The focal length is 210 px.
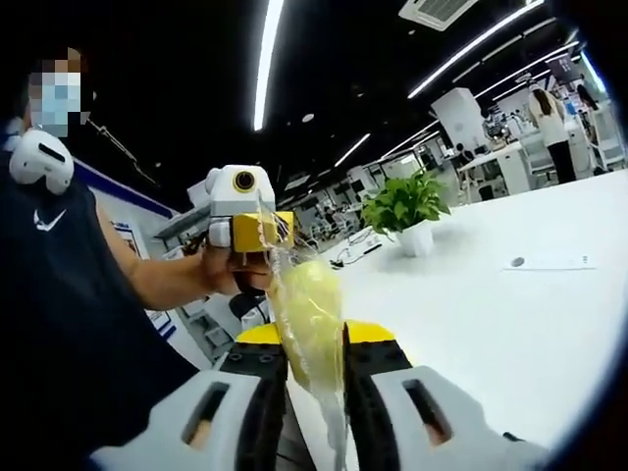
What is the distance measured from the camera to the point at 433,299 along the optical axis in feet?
1.46

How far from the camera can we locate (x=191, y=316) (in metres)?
2.07

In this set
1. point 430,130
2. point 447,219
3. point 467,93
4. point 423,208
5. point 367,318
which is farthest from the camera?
point 430,130

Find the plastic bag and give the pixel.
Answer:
(310, 312)

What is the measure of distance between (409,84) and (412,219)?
4.18 meters

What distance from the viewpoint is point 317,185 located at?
5498 millimetres

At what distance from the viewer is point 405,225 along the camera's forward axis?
73.4cm

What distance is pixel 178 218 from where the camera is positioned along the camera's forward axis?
2031 millimetres

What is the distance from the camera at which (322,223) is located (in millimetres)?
5541

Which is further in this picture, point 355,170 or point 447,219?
point 355,170

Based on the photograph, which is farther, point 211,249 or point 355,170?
point 355,170

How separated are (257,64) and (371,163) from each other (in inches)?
167.77

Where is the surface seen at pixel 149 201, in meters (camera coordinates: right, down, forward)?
(-2.597, -0.464, 2.440)

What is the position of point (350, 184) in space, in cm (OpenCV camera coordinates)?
(94.4, -124.7, 541.0)

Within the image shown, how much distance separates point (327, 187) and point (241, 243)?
18.020 ft

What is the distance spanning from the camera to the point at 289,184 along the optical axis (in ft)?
18.07

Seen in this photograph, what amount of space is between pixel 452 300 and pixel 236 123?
3.27 meters

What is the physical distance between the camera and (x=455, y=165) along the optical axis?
419.7 centimetres
